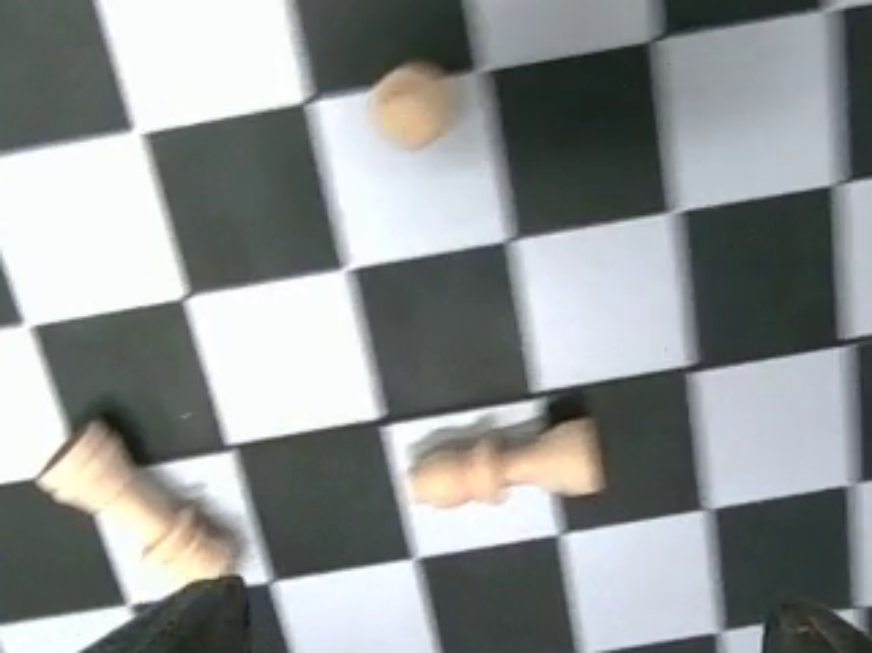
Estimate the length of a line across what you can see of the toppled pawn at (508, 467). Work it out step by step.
Actual size: about 4.4 cm
Edge pixels: (408, 483), (600, 454)
Apparent size = sqrt((600 - 408)^2 + (483 - 454)^2) = 194 px
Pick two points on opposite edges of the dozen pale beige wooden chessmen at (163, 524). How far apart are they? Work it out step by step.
Actual size: about 4.7 cm
Edge pixels: (64, 450), (228, 573)
Apparent size = sqrt((228 - 64)^2 + (573 - 450)^2) = 205 px
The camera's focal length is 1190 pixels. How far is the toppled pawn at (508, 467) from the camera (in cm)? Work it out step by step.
Depth = focal length * actual size / apparent size = 1190 * 4.4 / 194 = 27.0 cm
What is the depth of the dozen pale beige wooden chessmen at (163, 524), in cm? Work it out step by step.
Depth = focal length * actual size / apparent size = 1190 * 4.7 / 205 = 27.3 cm
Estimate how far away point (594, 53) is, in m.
0.238
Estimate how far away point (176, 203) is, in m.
0.247
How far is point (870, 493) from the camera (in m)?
0.285
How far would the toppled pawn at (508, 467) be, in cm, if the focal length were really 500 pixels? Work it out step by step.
Depth = focal length * actual size / apparent size = 500 * 4.4 / 194 = 11.3 cm
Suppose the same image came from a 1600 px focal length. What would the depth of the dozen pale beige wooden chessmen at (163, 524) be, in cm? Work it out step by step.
Depth = focal length * actual size / apparent size = 1600 * 4.7 / 205 = 36.7 cm
